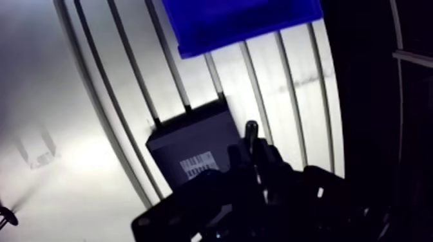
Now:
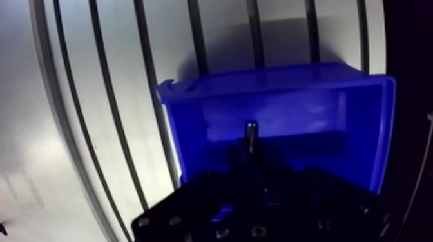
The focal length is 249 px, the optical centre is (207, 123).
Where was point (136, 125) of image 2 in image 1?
[137, 30]
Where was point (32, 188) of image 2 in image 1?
[43, 135]
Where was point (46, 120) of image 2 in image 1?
[59, 53]
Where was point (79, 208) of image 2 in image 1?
[91, 135]
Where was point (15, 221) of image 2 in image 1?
[26, 194]
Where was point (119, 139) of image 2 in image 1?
[124, 47]
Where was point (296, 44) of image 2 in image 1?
out of view
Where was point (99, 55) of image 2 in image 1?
out of view
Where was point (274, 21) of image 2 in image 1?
out of view
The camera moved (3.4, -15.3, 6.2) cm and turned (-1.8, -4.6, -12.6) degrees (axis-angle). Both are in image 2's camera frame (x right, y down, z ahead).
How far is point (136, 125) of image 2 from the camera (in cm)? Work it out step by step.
Match in image 1: (137, 30)
Lens distortion: too large to triangulate
Depth: about 24.8 cm
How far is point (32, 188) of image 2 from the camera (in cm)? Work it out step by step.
Match in image 1: (43, 135)
Lens distortion: too large to triangulate
Depth: about 31.4 cm
